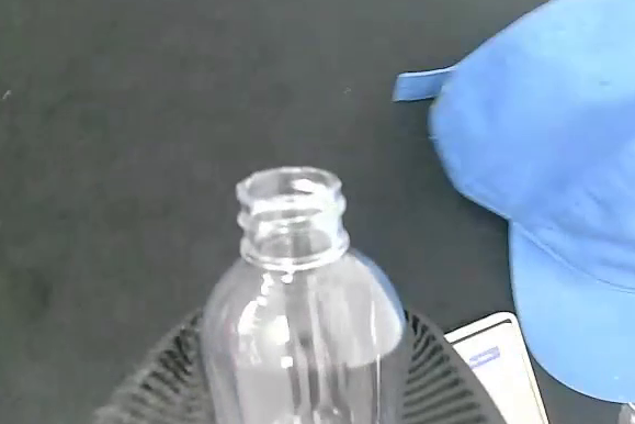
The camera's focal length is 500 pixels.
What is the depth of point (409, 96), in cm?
30.1
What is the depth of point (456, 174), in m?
0.293
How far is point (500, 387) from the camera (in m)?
0.294
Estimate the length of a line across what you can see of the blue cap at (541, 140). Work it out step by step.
Real size: about 19.8 cm
Endpoints: (541, 7), (541, 365)
Size in the image = 365 - 7 = 358 px
